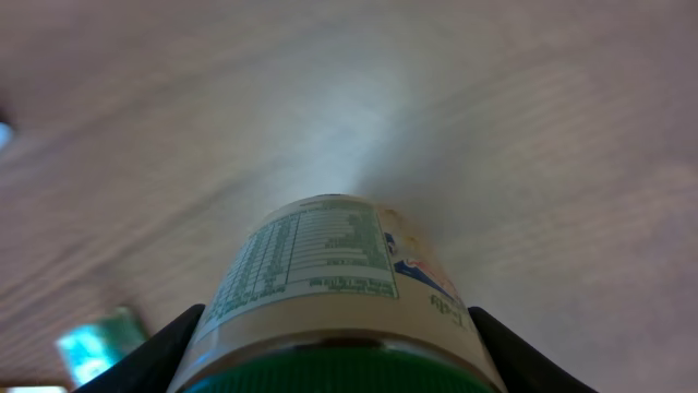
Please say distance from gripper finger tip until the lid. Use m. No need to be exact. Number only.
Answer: 0.04
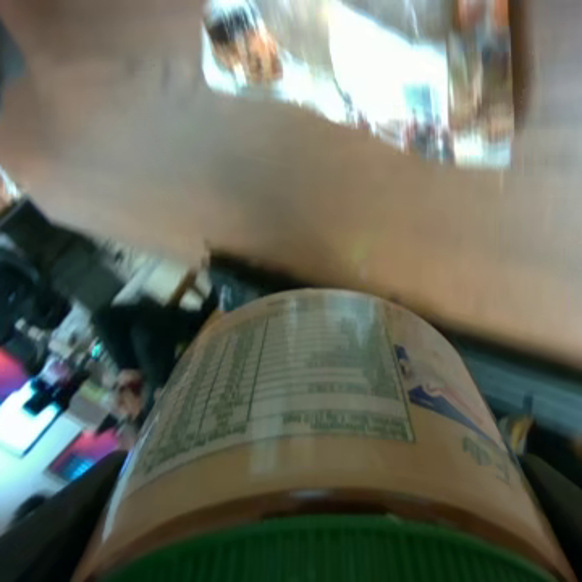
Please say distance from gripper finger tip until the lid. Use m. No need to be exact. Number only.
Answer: 0.04
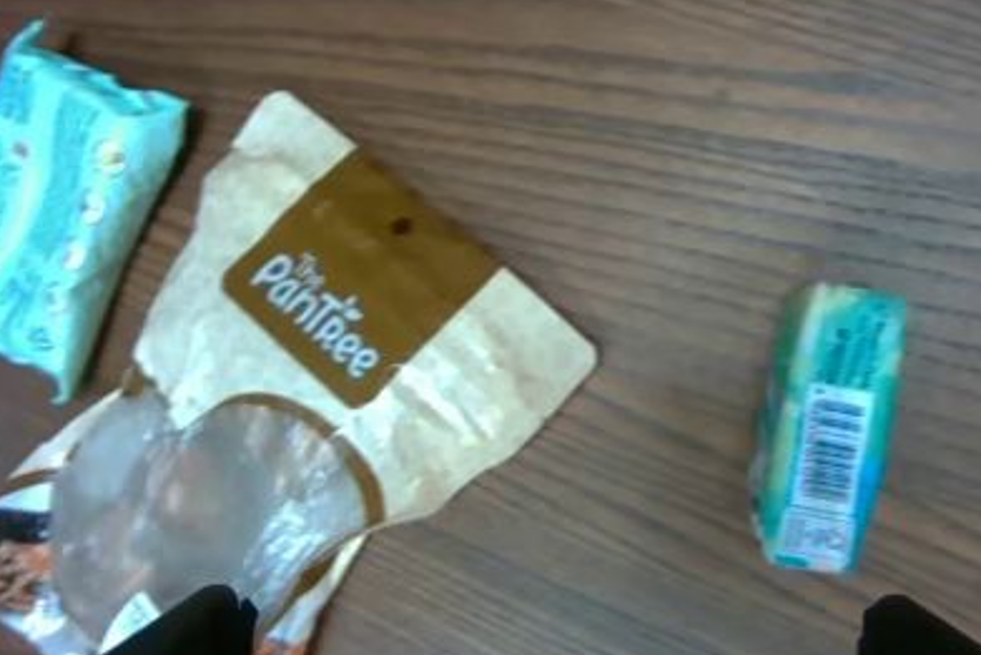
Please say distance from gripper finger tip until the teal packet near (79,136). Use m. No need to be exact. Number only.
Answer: 0.28
